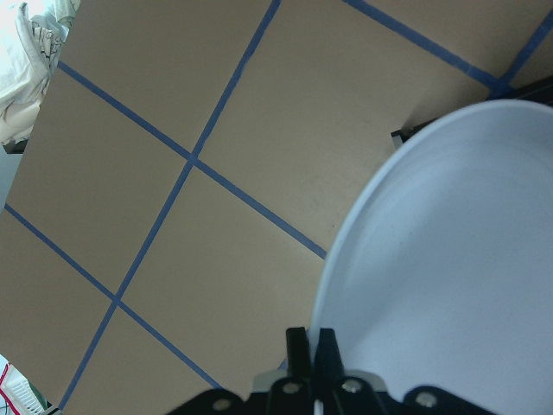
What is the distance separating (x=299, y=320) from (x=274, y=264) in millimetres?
71

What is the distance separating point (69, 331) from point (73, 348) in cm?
2.7

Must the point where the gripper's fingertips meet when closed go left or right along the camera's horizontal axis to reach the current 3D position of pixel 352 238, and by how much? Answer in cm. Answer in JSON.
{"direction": "right", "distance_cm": 2.0}

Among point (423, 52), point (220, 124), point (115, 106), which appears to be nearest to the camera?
point (423, 52)

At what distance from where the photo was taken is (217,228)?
48.2cm

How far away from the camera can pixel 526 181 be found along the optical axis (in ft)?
0.665

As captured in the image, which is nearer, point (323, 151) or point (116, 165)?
point (323, 151)

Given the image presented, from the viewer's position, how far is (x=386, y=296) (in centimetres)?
20.0

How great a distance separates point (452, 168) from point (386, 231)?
0.145 ft

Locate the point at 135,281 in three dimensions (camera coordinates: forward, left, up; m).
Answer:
(0.535, 0.191, -0.096)

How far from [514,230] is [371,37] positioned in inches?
10.24

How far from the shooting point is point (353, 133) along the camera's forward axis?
41.3 centimetres

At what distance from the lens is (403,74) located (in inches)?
15.31

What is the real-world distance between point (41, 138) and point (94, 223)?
0.140 meters

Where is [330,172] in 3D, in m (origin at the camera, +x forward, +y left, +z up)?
(0.428, -0.055, 0.039)

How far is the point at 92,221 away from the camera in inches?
21.37

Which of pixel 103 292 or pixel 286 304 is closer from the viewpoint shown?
pixel 286 304

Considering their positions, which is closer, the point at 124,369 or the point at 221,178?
the point at 221,178

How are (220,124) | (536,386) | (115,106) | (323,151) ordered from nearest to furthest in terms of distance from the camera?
(536,386)
(323,151)
(220,124)
(115,106)

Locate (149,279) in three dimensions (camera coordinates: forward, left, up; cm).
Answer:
(52.7, 16.9, -9.3)

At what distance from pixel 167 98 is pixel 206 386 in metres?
0.368

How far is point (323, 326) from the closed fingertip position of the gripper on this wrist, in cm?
2.1

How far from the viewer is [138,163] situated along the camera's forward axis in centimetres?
50.4

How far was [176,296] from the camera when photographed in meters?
0.517

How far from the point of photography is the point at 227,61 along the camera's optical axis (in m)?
0.445

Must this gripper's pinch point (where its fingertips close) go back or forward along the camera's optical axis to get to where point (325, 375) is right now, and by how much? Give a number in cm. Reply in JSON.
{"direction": "back", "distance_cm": 3.6}

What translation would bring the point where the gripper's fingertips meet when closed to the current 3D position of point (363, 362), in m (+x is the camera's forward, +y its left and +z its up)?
(0.033, -0.028, -0.017)
